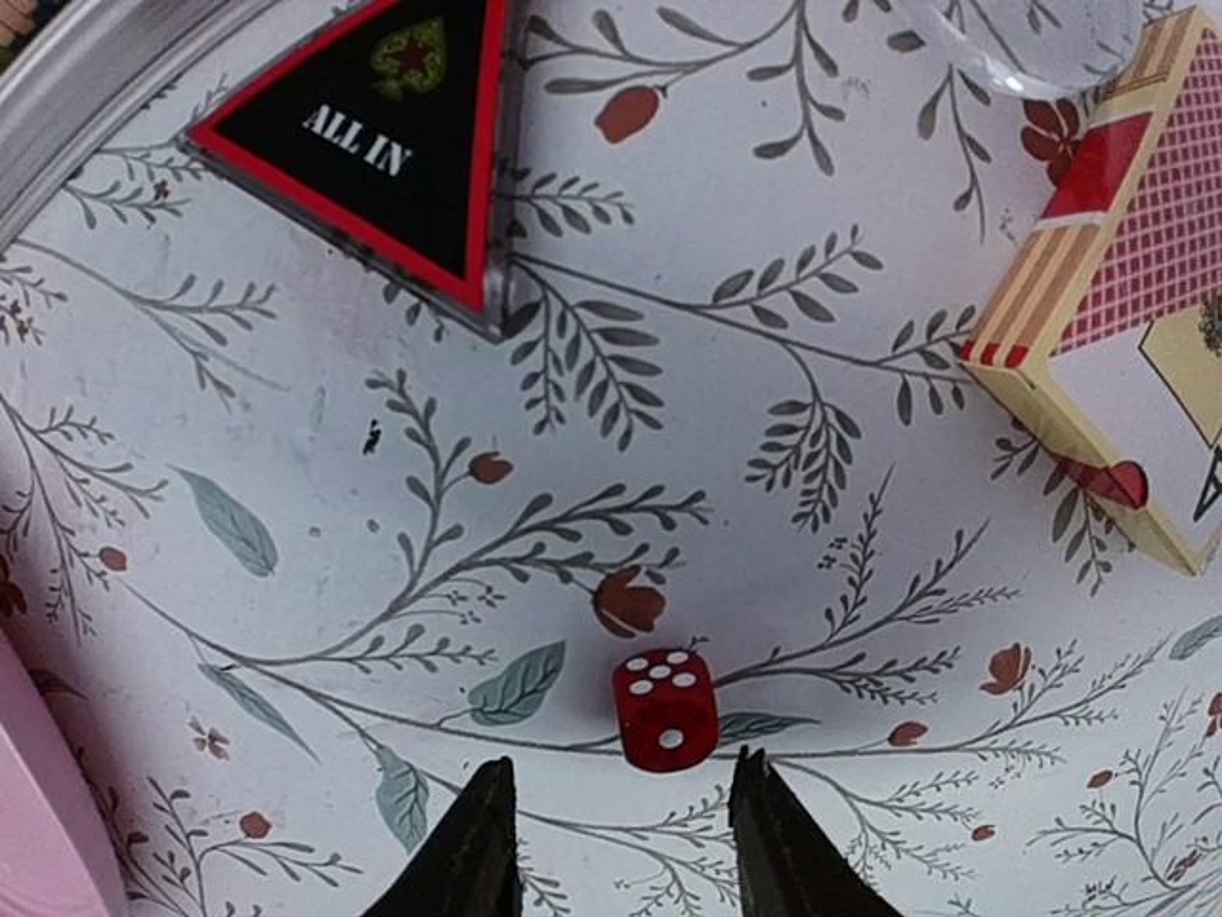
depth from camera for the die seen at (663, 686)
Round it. It's roughly 10 centimetres from the lens.
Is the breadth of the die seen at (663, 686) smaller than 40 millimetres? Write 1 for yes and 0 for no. 1
